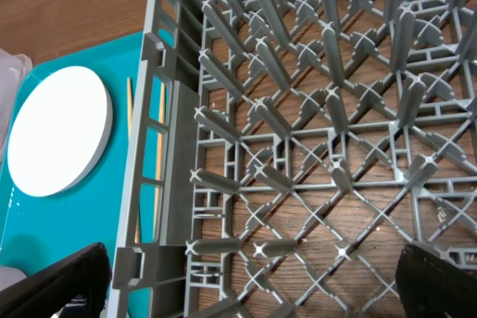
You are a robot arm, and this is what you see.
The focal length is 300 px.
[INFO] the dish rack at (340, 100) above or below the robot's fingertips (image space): above
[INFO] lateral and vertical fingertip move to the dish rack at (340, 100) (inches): right: 2.4; up: 0.6
